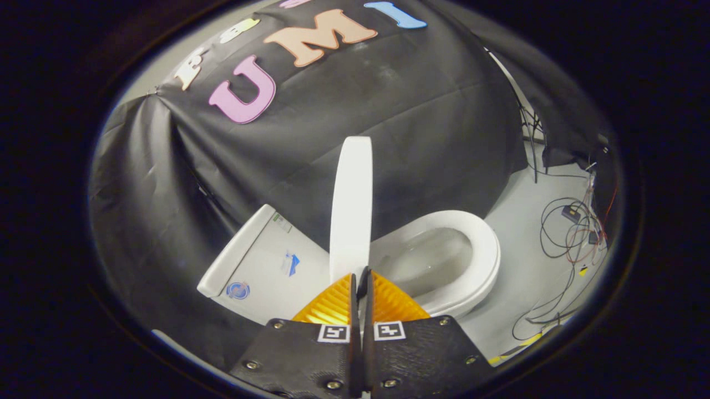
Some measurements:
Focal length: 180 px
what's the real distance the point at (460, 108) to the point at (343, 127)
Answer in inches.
12.3 inches
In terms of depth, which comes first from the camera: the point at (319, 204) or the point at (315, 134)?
the point at (315, 134)
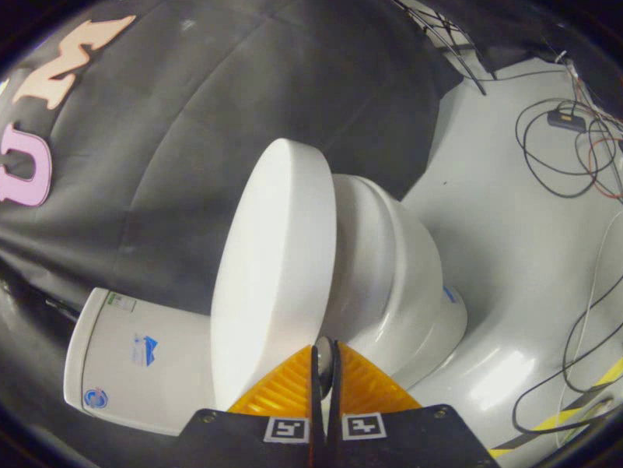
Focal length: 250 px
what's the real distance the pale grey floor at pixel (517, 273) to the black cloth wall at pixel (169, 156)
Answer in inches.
22.1 inches
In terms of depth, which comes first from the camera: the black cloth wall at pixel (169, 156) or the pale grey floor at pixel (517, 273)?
the pale grey floor
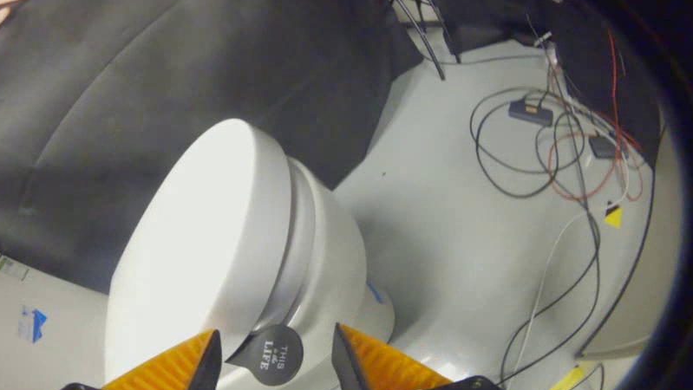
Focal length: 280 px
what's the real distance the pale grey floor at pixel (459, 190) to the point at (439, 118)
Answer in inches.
8.4 inches
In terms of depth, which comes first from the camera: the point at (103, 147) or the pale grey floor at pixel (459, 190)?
the point at (103, 147)
